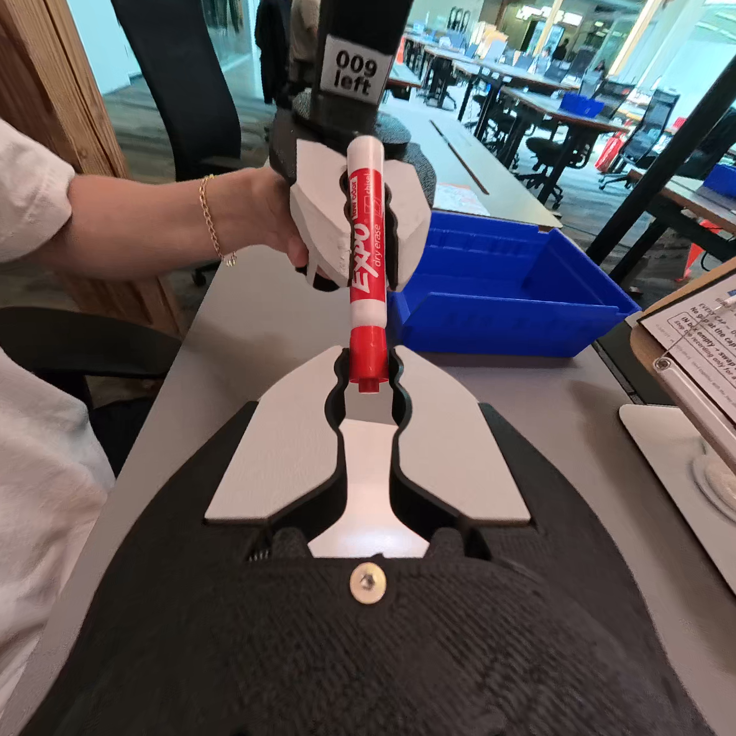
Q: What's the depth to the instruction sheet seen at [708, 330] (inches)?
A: 11.7
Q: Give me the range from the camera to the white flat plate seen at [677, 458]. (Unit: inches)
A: 14.3
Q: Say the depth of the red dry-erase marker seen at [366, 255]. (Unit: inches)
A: 5.2
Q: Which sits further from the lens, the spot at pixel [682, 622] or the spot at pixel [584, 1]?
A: spot at pixel [584, 1]
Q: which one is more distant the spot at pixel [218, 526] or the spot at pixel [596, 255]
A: spot at pixel [596, 255]
